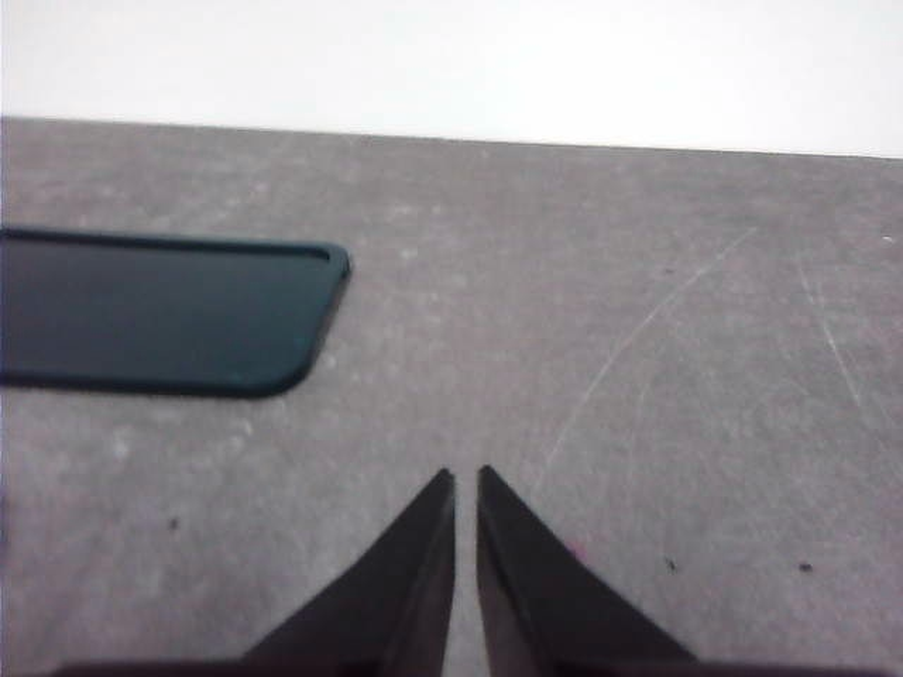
Input: Advance the TCP 57 cm along its approach direction: would it remain short of the black tray near <154, 309>? Answer yes or no.
Output: No
Input: Could you tell me how far to the left or right the black tray near <154, 309> is from the fingers, in centimetres? Just the number. Count right as positive.
Output: -18.2
